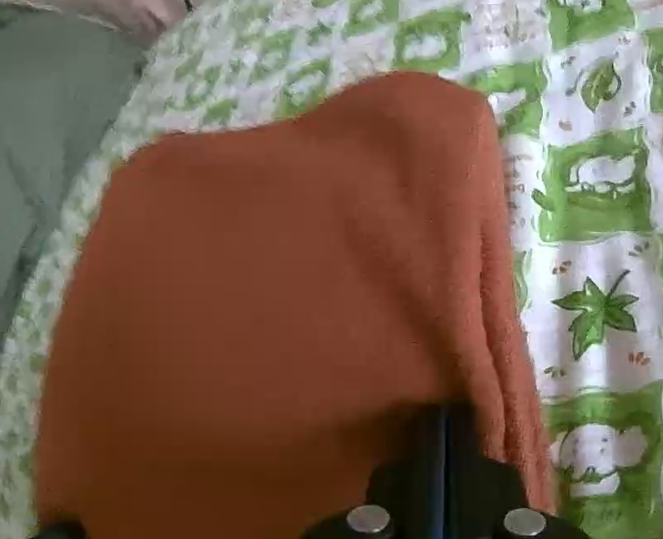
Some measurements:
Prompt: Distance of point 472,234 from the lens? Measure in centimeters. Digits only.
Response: 13.1

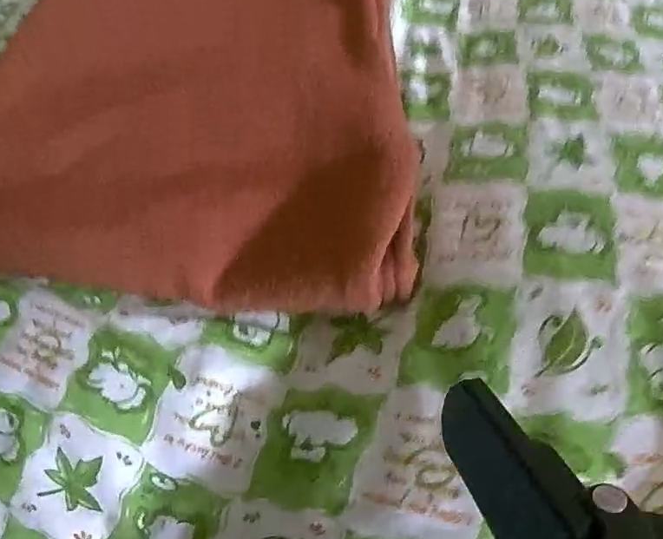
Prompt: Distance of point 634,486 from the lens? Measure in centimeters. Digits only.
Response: 13.7

